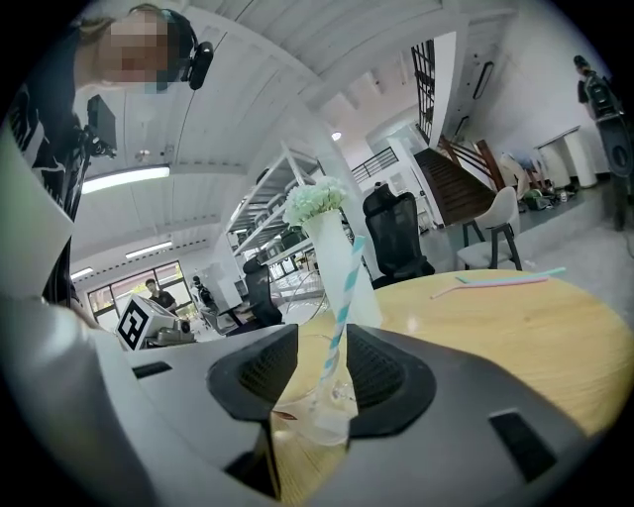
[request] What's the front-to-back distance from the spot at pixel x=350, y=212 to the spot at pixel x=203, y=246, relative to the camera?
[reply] 2.88 meters
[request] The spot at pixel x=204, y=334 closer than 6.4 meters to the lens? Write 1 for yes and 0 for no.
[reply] 1
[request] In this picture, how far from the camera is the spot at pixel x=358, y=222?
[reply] 1.51 meters
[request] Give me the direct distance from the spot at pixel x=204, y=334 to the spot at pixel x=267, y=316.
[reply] 4.03 meters
